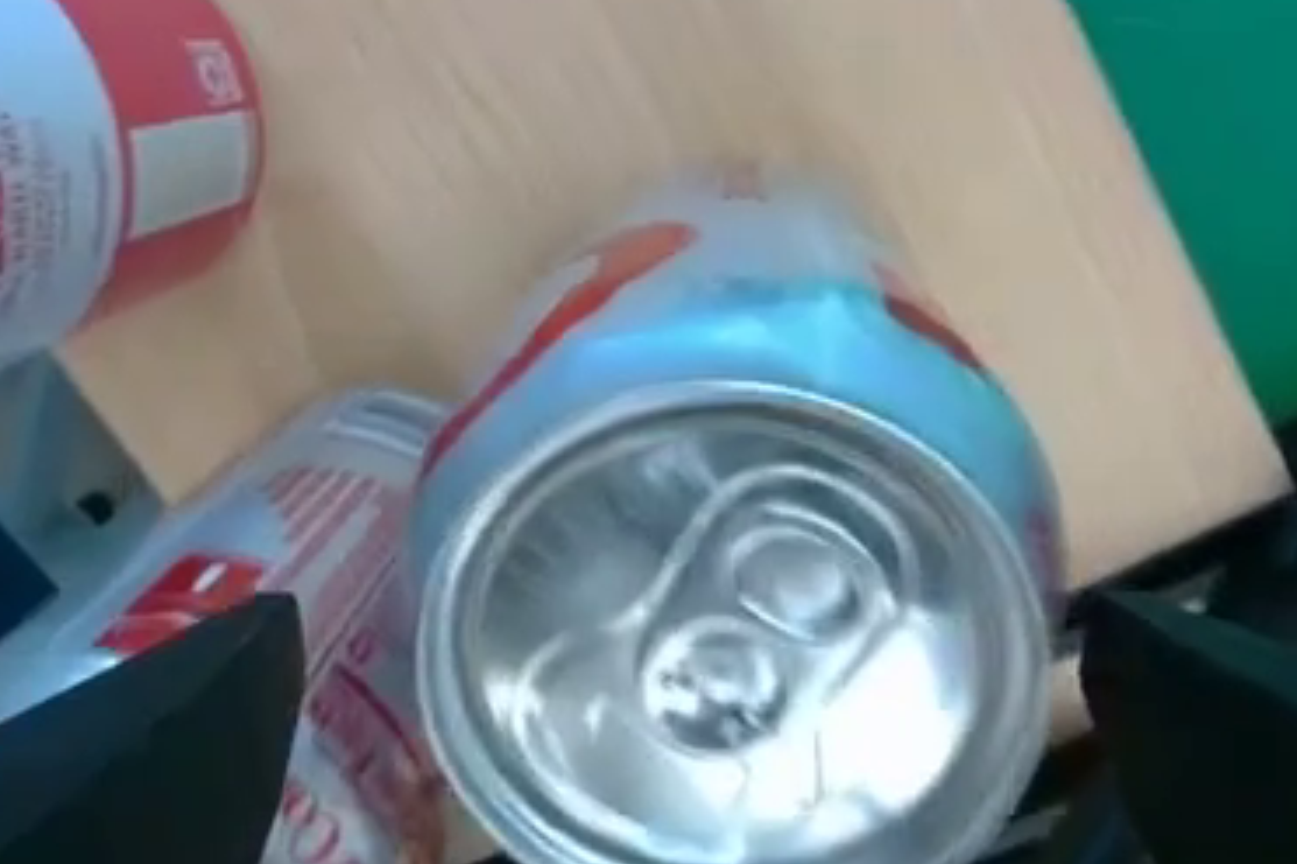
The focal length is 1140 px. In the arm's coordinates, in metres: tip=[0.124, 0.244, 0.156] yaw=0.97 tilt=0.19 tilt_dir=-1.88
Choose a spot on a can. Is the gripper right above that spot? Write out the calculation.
Can: pixel (732, 648)
Where the gripper would land: (726, 662)
Error right in the image ≈ 0.001 m
Error up in the image ≈ 0.006 m
Image right, in the arm's axes = (cos(yaw), sin(yaw)) = (cos(0.97), sin(0.97)) = (0.565, 0.825)
Image up, in the arm's axes = (-sin(yaw), cos(yaw)) = (-0.825, 0.565)
Move = error right · image right + error up · image up = 0.001 · (0.565, 0.825) + 0.006 · (-0.825, 0.565) = (-0.004, 0.004) m
Target = tip + move = (0.124, 0.244) + (-0.004, 0.004) = (0.120, 0.248) m
Length of the move = √((-0.004)² + 0.004²) = 0.006 m
Lined up (within 0.02 m)? 0.006 < 0.02, so yes
